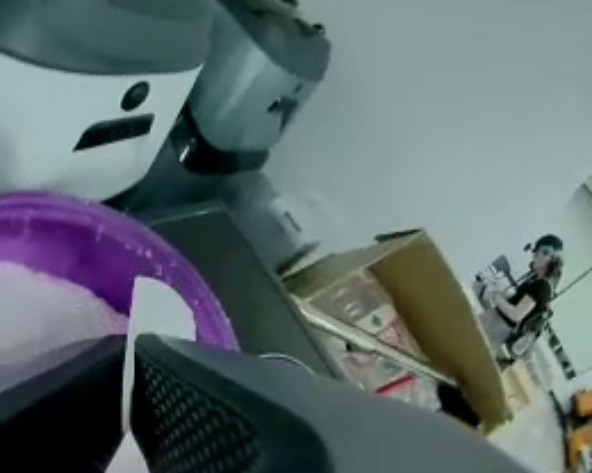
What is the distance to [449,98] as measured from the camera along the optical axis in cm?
115.6

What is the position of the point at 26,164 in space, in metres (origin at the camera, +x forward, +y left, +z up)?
(0.323, 0.321, 0.080)

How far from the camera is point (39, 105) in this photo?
27.8cm

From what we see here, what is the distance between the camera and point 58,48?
0.820 ft

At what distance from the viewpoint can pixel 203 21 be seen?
44.3cm

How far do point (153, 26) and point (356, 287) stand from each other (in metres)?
0.717

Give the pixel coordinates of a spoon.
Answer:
(149, 319)

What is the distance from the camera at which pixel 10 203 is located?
117 mm

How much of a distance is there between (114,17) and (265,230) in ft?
2.647

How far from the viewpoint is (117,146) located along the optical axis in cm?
46.5

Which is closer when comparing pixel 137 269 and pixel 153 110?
pixel 137 269

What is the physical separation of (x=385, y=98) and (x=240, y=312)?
3.451 ft

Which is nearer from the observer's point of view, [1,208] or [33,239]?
[1,208]

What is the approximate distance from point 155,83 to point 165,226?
211 mm

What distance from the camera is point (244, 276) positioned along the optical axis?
464mm

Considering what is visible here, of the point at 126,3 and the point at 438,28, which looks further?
the point at 438,28

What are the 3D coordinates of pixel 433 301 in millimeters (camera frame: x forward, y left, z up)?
(925, -345, -162)

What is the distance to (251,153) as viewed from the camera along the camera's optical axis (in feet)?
3.665
